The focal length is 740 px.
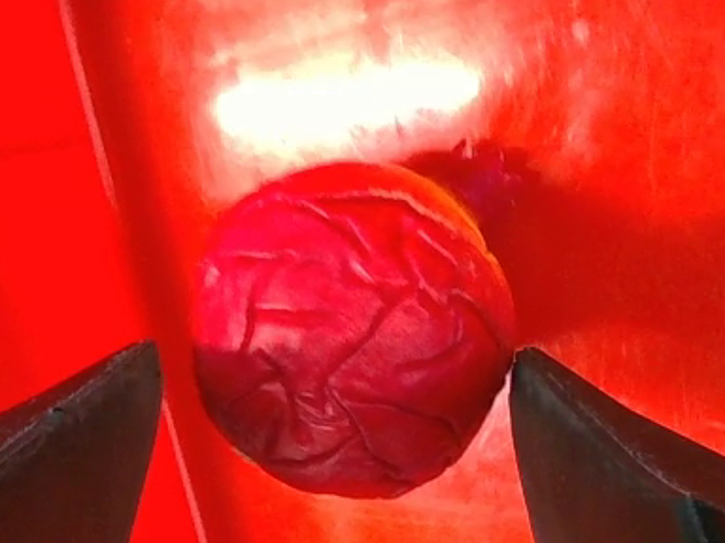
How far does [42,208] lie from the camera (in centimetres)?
18.5

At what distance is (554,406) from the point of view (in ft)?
0.378

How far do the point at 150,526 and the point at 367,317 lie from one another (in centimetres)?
12.2

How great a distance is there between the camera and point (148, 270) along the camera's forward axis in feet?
0.686

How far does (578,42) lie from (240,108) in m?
0.082

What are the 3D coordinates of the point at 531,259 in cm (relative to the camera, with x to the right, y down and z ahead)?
(3.9, -0.3, 17.0)

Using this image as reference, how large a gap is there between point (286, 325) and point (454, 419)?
3.3 centimetres

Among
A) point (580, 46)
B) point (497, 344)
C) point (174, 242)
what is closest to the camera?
point (497, 344)

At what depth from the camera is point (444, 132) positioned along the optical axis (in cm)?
17.0

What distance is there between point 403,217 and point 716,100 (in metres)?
0.073

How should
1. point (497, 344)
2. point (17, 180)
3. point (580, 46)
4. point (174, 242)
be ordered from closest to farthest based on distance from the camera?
point (497, 344) < point (580, 46) < point (17, 180) < point (174, 242)

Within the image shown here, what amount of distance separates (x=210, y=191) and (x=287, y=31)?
0.153ft

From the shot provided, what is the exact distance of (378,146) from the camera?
0.580ft

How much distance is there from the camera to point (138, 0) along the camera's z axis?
18.9 cm

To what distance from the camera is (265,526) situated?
21.7cm

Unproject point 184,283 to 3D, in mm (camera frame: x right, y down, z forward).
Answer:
(-50, 3, 206)

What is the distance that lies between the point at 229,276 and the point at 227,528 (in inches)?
4.77

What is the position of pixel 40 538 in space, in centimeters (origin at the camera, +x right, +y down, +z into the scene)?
(-4.2, 3.5, 9.6)

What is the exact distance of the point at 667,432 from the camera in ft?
0.322

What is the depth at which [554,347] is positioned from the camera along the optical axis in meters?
0.174

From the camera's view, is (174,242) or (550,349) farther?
(174,242)

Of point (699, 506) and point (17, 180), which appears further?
point (17, 180)
